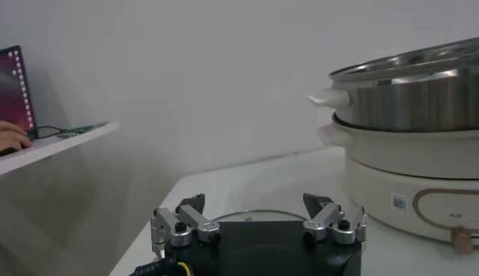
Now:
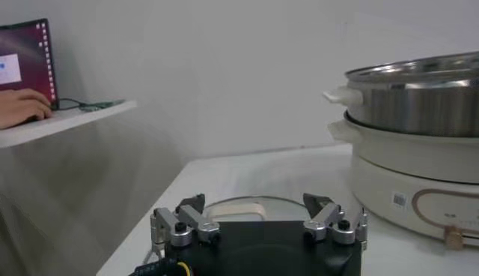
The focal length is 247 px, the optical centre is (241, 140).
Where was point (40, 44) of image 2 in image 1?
[14, 72]
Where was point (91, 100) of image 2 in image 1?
[71, 125]
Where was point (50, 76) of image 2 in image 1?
[26, 104]
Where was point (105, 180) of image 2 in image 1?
[94, 207]
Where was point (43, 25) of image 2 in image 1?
[15, 52]
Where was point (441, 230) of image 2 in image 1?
[448, 232]
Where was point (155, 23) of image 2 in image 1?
[132, 41]
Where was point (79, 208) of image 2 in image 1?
[69, 238]
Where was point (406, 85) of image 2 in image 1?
[393, 81]
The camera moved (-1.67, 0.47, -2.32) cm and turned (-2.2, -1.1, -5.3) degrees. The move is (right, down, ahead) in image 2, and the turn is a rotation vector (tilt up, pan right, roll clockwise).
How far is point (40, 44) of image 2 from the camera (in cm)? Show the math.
In image 1: (14, 72)
Lens distortion: small
With the camera's turn undone = (14, 72) rotated by (2.2, 1.1, 5.3) degrees = (27, 42)
Shift in x = 27 - 40 = -13 px
Pixels from centre = 27 - 241 = -214 px
Depth = (focal length * move right - pixels from centre * move ahead) / shift = (247 * (-1.67) - (-214) * (-2.32)) / (-13) = (-412.49 - 496.48) / (-13) = -908.97 / (-13) = 69.9 cm
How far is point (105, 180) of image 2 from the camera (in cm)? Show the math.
In image 1: (94, 207)
Lens distortion: small
With the camera's turn undone = (94, 207) rotated by (2.2, 1.1, 5.3) degrees = (97, 183)
Shift in x = 97 - 105 = -8 px, too small to triangulate
Depth by eye ≈ 85.7 cm
